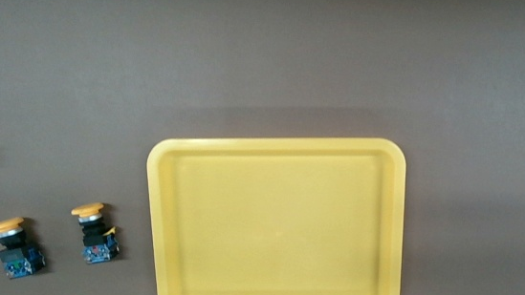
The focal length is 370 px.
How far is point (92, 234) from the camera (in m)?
0.496
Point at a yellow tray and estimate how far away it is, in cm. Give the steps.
Position in the image: (277, 232)
Opposite edges: (153, 233), (402, 233)
Span in the image = 402 - 153 = 249 px
True span ≈ 33.2 cm
Distance = focal length · true span / span in the image = 370 · 33.2 / 249 = 49.3 cm
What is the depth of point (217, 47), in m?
0.476
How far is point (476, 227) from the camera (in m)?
0.520
